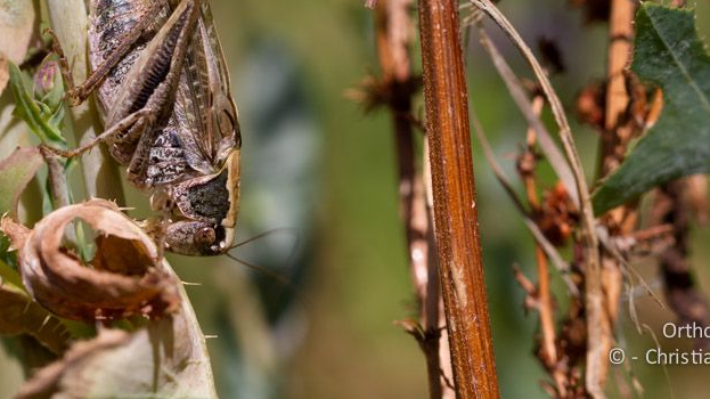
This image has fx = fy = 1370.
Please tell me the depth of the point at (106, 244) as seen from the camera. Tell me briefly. 7.6 cm, roughly.
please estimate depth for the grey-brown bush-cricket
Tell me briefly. Around 9.9 cm.
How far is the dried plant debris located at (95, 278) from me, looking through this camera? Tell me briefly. That's 7.0 cm.
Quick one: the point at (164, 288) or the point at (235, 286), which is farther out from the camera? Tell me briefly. Farther: the point at (235, 286)
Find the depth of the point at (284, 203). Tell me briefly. It's roughly 13.3 cm from the lens.
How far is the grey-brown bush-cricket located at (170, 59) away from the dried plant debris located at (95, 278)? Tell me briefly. That's roughly 3.1 cm.
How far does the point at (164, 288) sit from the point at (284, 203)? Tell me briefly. I get 6.2 cm.
